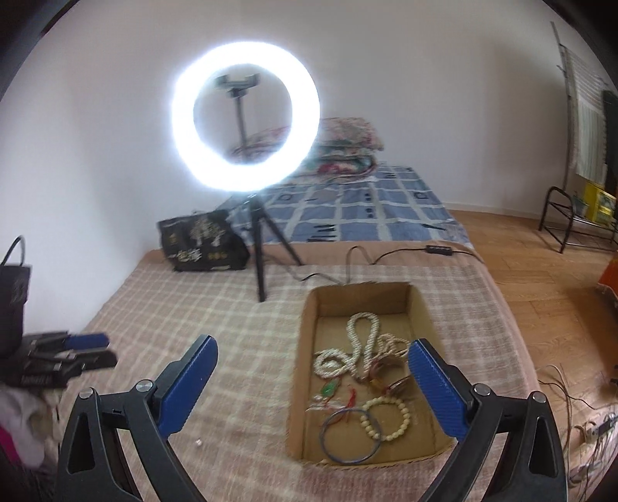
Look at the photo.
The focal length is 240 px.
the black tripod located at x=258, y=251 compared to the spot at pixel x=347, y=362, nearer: The spot at pixel x=347, y=362
